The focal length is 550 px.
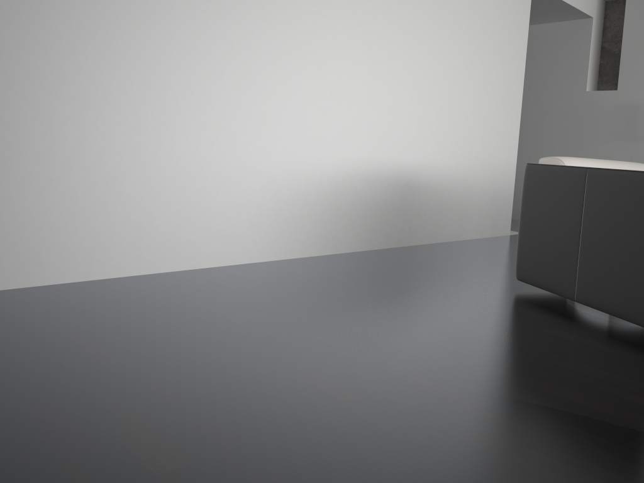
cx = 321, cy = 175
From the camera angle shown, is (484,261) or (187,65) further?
(484,261)

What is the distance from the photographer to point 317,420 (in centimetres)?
133

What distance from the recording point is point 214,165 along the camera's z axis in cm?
283

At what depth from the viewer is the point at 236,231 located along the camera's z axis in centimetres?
296

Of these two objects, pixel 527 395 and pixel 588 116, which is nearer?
pixel 527 395

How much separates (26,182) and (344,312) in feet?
4.55

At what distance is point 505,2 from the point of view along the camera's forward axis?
4.65 m

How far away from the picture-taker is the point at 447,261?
3527 mm

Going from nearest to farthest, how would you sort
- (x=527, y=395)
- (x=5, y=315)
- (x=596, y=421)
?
(x=596, y=421)
(x=527, y=395)
(x=5, y=315)

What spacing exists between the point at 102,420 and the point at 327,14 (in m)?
2.57

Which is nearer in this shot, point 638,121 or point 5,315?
point 5,315

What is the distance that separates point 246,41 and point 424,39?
1.55 meters

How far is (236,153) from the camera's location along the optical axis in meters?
2.92

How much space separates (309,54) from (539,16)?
383cm

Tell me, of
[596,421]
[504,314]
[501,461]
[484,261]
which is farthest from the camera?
[484,261]

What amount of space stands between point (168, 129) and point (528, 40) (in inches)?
201

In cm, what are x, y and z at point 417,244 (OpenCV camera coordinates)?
(71, 51, 408)

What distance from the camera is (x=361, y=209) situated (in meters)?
3.63

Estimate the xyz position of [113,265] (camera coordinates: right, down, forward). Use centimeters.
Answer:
(-94, 41, 251)

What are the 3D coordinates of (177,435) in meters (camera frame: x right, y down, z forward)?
(-0.32, 0.57, 1.22)

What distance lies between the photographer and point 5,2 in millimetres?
2127

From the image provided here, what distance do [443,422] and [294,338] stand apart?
66 centimetres

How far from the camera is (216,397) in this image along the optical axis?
142 centimetres
